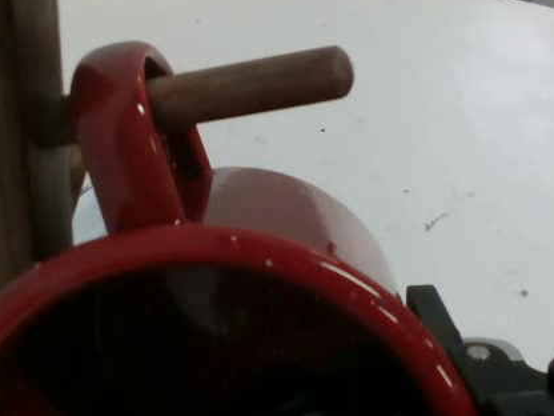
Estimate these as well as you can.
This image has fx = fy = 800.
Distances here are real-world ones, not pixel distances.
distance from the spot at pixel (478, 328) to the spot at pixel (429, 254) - 56 millimeters
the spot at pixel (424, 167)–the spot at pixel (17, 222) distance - 407 millimeters
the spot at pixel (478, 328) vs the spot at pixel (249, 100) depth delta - 329 millimeters
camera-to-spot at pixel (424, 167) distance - 544 millimeters
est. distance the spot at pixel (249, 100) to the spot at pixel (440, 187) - 409 millimeters
